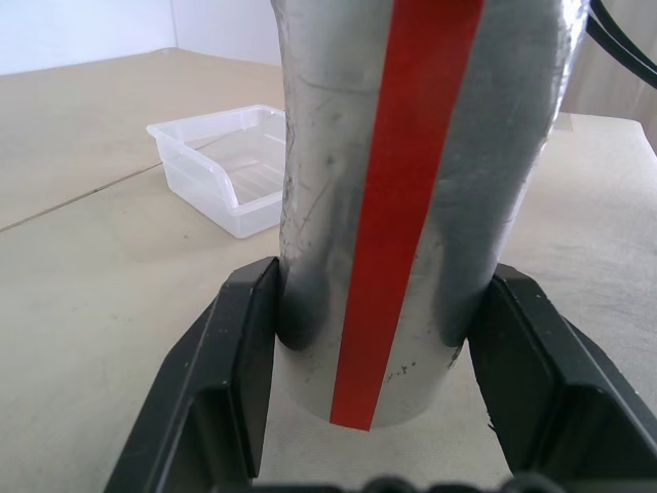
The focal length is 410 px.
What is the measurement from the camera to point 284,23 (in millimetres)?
62

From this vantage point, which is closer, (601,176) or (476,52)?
(476,52)

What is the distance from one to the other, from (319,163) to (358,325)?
3.1cm

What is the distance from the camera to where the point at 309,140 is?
0.065 m

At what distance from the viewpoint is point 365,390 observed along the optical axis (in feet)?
0.286

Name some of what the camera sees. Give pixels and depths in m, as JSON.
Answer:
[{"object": "jar", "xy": [411, 205], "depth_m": 0.064}]

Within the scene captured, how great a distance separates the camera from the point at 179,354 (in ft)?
0.214

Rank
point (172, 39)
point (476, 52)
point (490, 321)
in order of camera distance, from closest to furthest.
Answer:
point (476, 52) < point (490, 321) < point (172, 39)

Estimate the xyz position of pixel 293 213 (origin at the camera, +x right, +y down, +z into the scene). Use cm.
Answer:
(-0.7, -0.6, 7.4)

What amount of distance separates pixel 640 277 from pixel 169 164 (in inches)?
11.81

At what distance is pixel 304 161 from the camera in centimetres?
6.7

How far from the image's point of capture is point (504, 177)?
0.063 metres

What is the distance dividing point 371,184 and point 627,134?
545 mm

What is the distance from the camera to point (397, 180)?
62 mm

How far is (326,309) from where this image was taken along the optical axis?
7.7cm

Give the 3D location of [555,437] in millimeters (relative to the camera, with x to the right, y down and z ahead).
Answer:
(36, 31, 65)

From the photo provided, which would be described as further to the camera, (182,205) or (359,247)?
(182,205)

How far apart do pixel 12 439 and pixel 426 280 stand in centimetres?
15.3
